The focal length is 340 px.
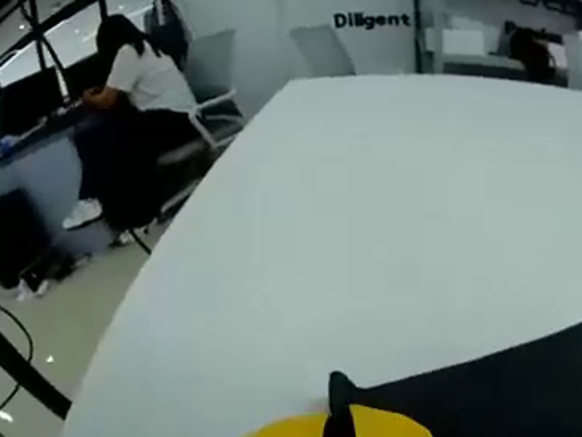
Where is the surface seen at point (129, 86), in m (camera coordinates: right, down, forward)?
(-0.767, -0.628, 1.382)

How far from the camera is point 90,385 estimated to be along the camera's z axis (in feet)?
0.528

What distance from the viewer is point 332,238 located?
0.778ft

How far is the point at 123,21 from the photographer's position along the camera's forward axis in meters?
1.356

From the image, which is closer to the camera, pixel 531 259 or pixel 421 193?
pixel 531 259

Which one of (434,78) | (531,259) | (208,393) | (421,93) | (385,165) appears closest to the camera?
(208,393)

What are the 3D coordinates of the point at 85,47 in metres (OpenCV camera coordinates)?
(-2.099, -1.754, 2.610)

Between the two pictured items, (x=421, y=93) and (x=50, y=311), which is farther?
(x=50, y=311)

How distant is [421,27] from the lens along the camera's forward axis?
6.432 ft

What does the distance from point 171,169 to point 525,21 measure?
2657 millimetres

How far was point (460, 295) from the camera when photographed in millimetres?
171

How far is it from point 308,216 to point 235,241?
0.061m

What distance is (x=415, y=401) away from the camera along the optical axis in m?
0.113

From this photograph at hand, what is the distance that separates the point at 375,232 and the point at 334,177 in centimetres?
9.6

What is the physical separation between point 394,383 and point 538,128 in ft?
1.513

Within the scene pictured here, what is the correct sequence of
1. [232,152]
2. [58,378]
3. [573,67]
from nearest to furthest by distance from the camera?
1. [232,152]
2. [58,378]
3. [573,67]

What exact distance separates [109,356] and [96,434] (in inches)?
2.14

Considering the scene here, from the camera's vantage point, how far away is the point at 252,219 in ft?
0.912

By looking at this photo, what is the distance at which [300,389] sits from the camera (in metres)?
0.143

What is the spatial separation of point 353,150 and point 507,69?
6.178 feet

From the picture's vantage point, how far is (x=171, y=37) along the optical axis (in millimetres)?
1848

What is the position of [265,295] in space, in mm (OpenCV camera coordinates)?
(-16, 46, 201)

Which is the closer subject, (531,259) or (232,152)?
(531,259)
